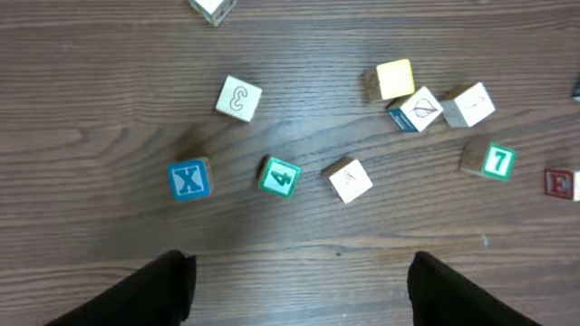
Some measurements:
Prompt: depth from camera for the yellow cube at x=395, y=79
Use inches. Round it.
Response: 10

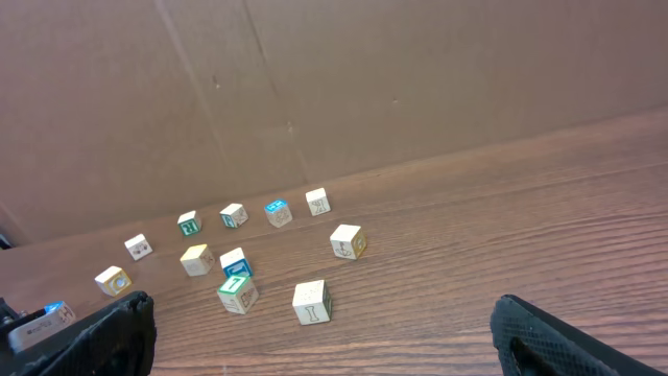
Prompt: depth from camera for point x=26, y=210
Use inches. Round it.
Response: 32

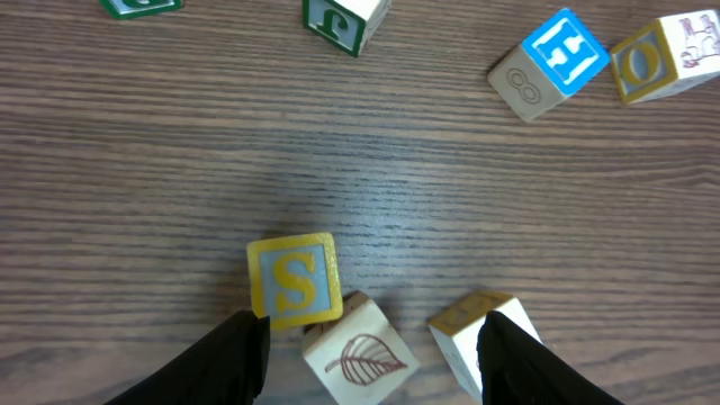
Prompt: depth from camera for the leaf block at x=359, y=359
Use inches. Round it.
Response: 5

